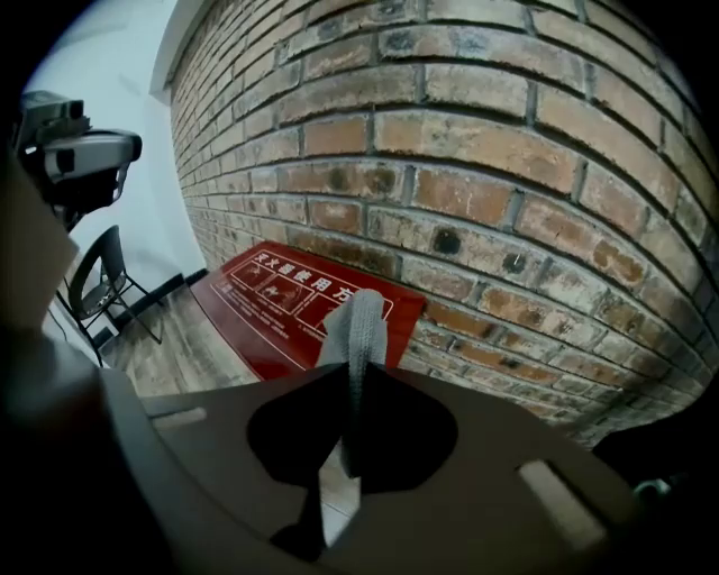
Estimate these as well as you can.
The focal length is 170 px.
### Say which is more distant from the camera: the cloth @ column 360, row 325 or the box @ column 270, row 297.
the box

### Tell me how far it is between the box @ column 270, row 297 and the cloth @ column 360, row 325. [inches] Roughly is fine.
7 inches

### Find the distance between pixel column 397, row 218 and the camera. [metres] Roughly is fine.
0.21 metres

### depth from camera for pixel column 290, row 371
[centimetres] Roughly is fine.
15 centimetres

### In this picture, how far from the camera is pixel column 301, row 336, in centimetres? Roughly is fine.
18 centimetres

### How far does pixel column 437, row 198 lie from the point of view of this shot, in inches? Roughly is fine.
7 inches

